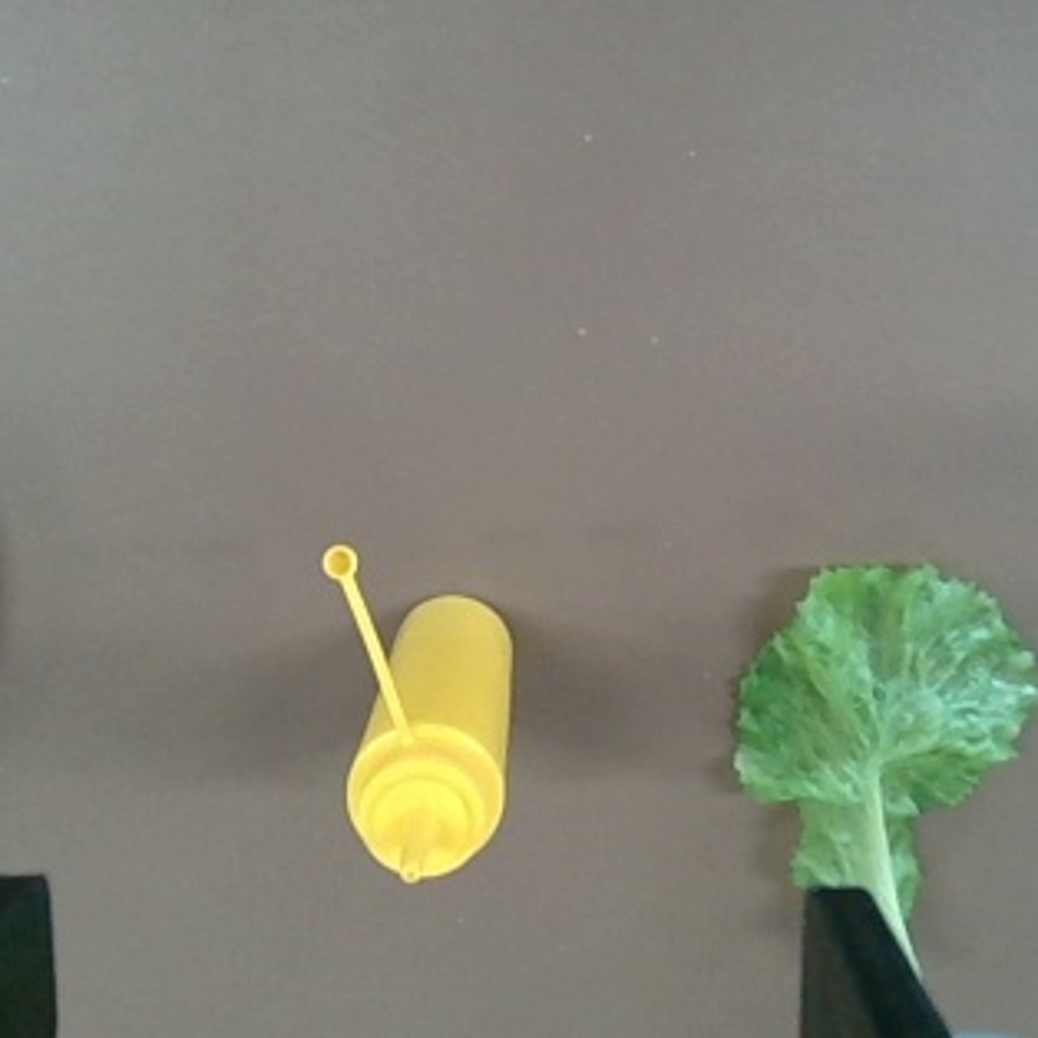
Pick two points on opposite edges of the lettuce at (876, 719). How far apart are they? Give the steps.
Actual size ≈ 14.0 cm
Opposite edges: (800, 887), (942, 577)
Size in the image = √((942 - 800)² + (887 - 577)²) = 341 px
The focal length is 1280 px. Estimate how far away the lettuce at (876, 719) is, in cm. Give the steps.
Distance = focal length × actual size / size in the image = 1280 × 14.0 / 341 = 52.6 cm
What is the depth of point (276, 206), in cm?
49.2
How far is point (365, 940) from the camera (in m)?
0.544
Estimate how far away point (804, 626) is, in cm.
50.0
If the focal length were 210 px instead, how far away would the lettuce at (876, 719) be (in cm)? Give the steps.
Distance = focal length × actual size / size in the image = 210 × 14.0 / 341 = 8.6 cm
